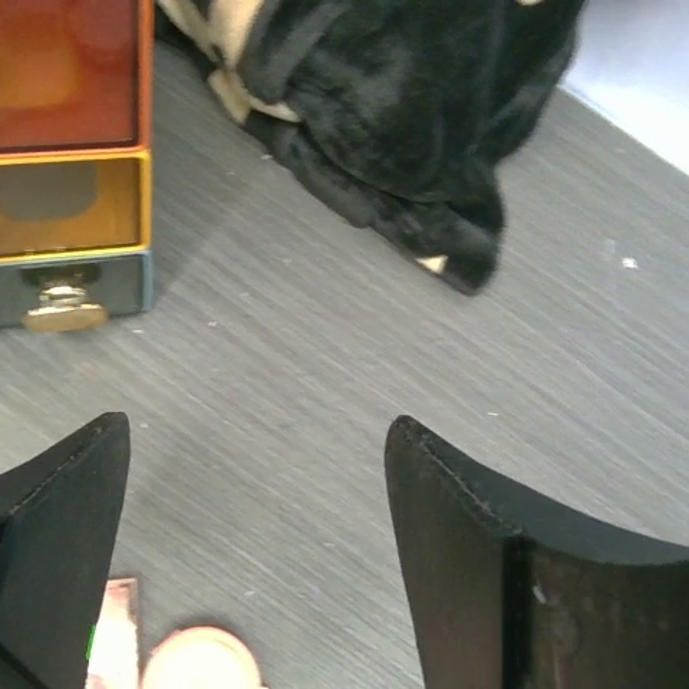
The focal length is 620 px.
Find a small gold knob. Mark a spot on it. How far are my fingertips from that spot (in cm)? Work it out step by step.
Where the fingertips would meet: pixel (252, 427), depth ≈ 14.9 cm
Small gold knob: pixel (68, 312), depth ≈ 29.8 cm
Ahead = object depth - fingertip depth = 29.8 - 14.9 = 14.9 cm
Right of the fingertips ≈ -9.2 cm
Down from the fingertips ≈ -3.7 cm
Straight-line distance = √(ahead² + right² + down²) = √(14.9² + (-9.2)² + (-3.7)²) = 17.9 cm
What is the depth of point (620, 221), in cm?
43.5
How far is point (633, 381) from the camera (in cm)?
39.5
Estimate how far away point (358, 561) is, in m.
0.329
